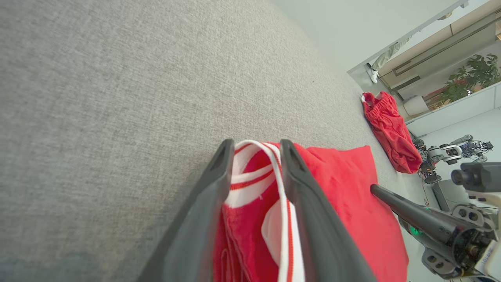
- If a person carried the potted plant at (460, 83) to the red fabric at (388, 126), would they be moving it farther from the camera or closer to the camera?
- Closer.
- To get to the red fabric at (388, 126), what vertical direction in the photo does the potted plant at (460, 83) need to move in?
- Down.
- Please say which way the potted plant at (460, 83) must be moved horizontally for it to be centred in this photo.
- Left.
